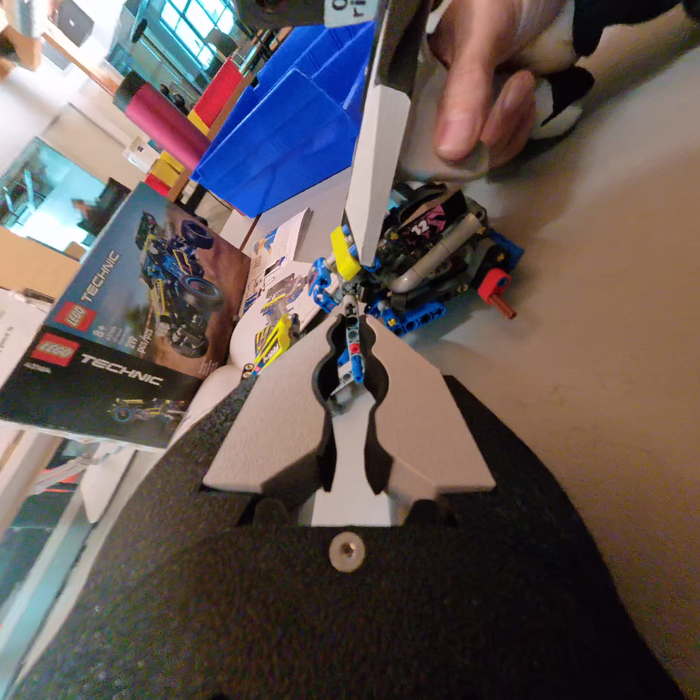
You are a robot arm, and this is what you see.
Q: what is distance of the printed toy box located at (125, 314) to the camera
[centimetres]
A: The camera is 26.2 cm from the printed toy box located at (125, 314).
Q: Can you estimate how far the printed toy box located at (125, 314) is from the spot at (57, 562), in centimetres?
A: Straight line: 38.8 cm.
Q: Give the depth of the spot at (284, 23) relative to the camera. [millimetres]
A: The camera is 167 mm from the spot at (284, 23).
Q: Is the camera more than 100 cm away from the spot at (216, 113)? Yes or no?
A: Yes
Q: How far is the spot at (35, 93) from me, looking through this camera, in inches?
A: About 181.6 in from the camera.
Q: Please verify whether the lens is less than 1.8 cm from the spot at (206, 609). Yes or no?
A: No
